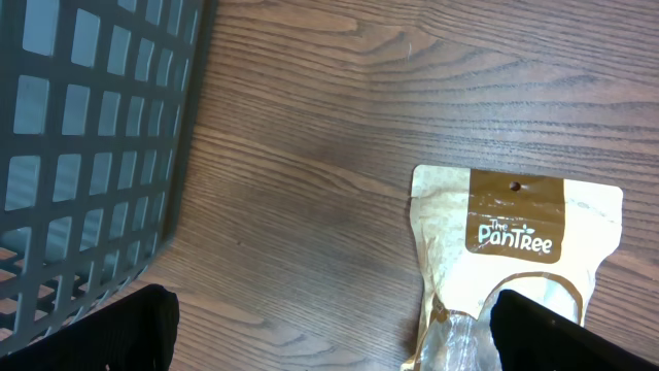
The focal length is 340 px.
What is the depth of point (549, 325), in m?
0.07
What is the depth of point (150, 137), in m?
0.24
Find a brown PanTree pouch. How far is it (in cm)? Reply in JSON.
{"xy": [518, 232], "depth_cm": 24.6}
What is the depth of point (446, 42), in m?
0.27
